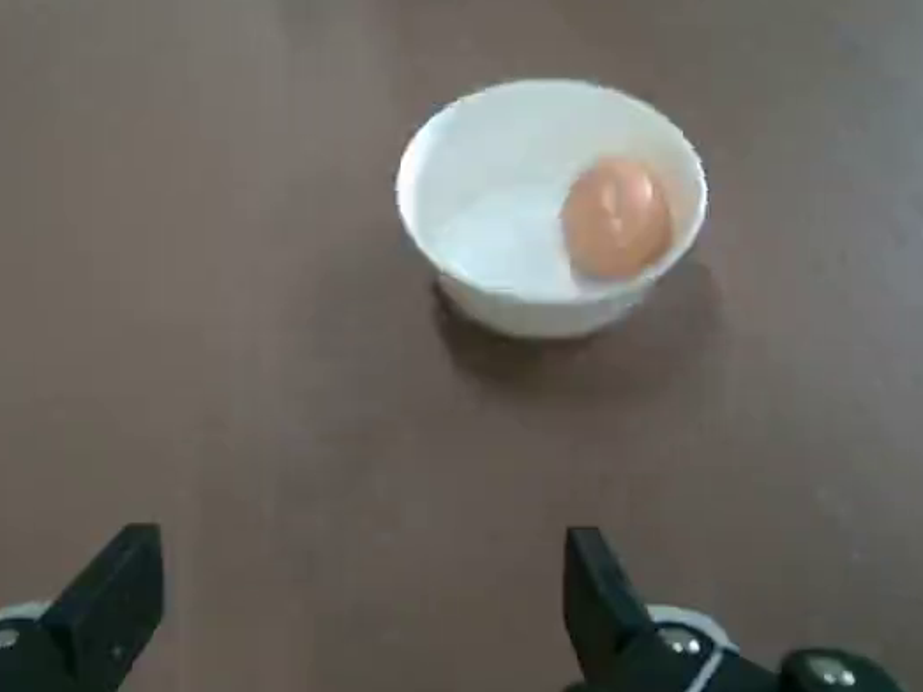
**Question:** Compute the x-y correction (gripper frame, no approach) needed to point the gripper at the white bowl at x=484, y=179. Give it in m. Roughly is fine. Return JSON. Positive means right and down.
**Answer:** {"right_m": 0.04, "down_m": -0.09}

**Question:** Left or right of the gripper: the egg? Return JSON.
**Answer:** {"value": "right"}

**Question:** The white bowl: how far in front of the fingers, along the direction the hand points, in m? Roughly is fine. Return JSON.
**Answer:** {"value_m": 0.15}

